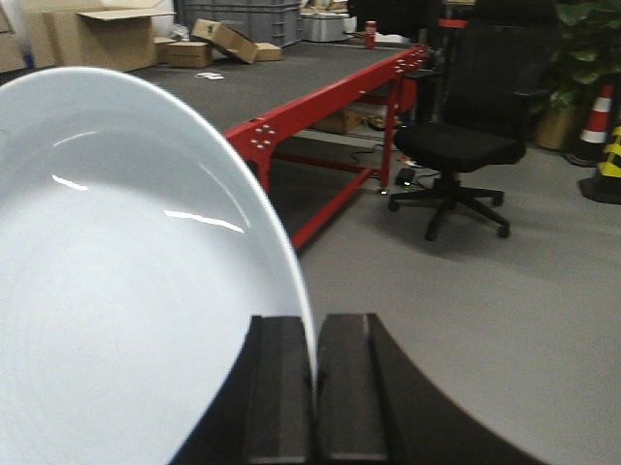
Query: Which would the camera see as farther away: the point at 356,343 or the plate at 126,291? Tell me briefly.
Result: The plate at 126,291 is the farther one.
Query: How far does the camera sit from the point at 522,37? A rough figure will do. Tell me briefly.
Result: Close to 216 centimetres.
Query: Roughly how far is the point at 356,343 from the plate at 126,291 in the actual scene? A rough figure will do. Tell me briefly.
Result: Around 10 centimetres.
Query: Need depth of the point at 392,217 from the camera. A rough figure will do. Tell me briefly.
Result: I'd say 250 centimetres.
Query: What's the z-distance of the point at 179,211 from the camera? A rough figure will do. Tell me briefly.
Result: The depth is 17 centimetres.
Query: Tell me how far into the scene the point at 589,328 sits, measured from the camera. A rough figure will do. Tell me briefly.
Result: It's 173 centimetres away.
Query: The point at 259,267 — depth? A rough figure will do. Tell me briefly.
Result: Maybe 15 centimetres.
